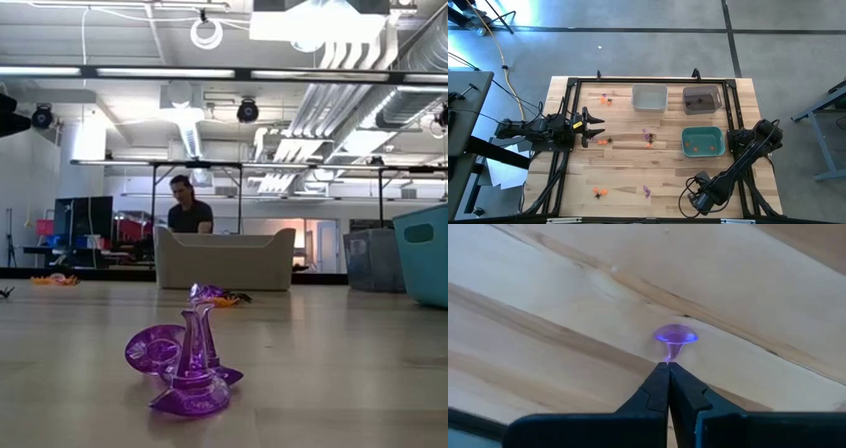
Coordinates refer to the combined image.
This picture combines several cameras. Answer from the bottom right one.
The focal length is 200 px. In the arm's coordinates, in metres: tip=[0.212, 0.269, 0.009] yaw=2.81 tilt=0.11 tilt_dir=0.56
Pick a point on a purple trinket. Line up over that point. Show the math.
Purple trinket: at (675, 338)
Going straight down, the gripper lands at: (669, 354)
Offset right in the image ≈ 0.002 m
Offset up in the image ≈ 0.011 m
Image right, in the arm's axes = (cos(yaw), sin(yaw)) = (cos(2.81), sin(2.81)) = (-0.946, 0.326)
Image up, in the arm's axes = (-sin(yaw), cos(yaw)) = (-0.326, -0.946)
Move = offset right × image right + offset up × image up = 0.002 × (-0.946, 0.326) + 0.011 × (-0.326, -0.946) = (-0.005, -0.010) m
Goal = tip + move = (0.212, 0.269) + (-0.005, -0.010) = (0.207, 0.259) m
Length of the move = √((-0.005)² + (-0.010)²) = 0.011 m
Lined up before the move (within 0.02 m)? 0.011 < 0.02, so yes
